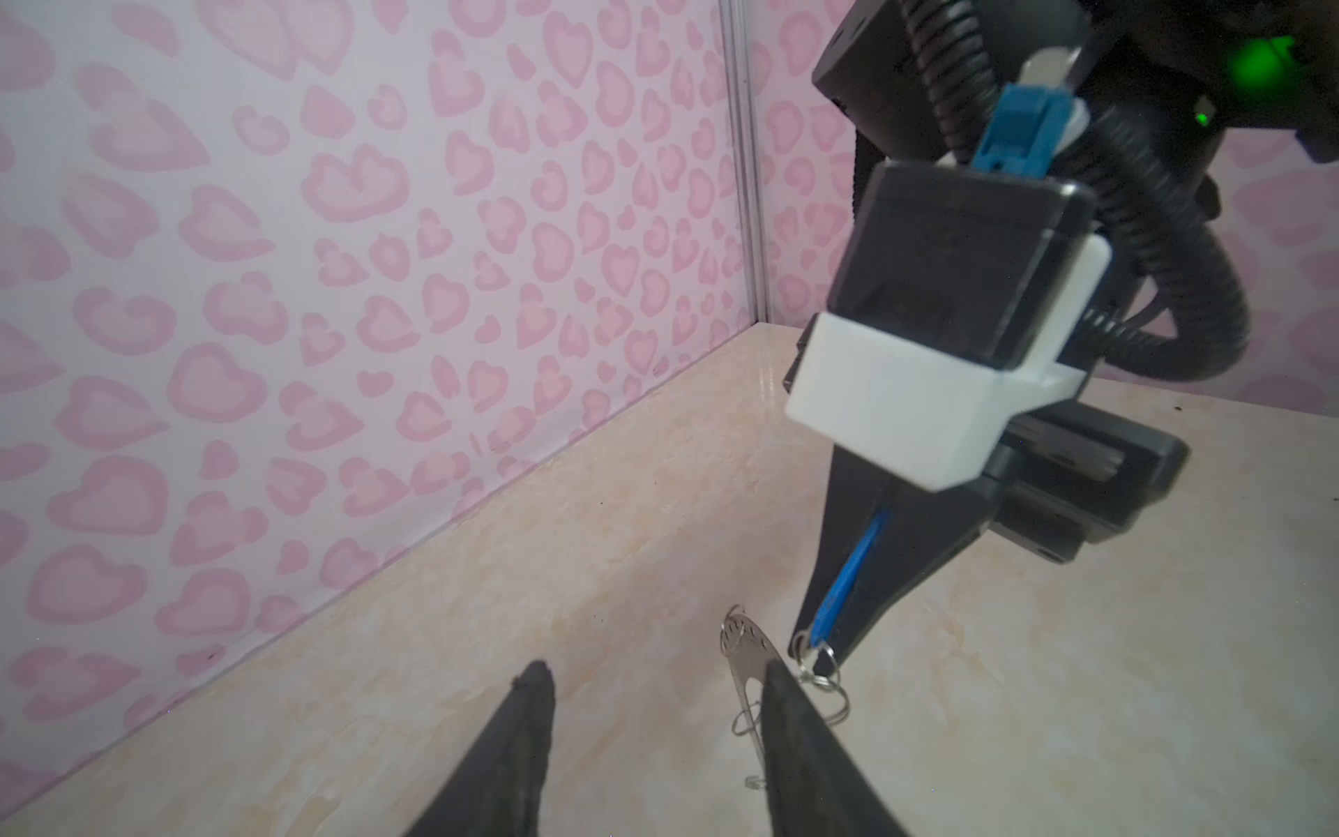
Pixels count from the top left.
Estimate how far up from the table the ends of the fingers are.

about 264 millimetres

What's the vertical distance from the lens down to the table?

about 354 millimetres

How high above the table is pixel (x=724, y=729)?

about 0 millimetres

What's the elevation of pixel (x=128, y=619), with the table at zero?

about 83 millimetres

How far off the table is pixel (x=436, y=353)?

about 183 millimetres

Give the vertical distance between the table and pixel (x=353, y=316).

about 253 millimetres

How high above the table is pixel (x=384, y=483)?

about 74 millimetres

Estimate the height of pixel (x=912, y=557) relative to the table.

about 237 millimetres

